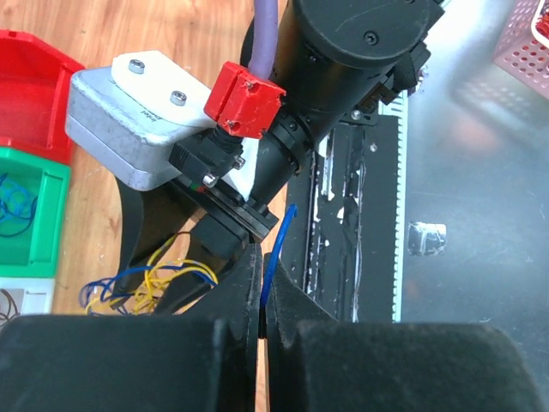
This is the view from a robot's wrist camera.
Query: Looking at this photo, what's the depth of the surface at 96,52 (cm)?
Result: Approximately 45.6 centimetres.
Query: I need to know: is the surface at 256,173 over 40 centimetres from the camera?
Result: Nope.
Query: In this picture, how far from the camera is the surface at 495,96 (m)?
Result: Roughly 0.585 metres.
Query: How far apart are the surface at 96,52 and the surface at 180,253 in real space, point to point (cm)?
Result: Close to 33.8 centimetres.
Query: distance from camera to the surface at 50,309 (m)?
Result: 0.376 metres or so.
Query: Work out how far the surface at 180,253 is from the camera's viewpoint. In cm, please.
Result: I'd estimate 25.9 centimetres.
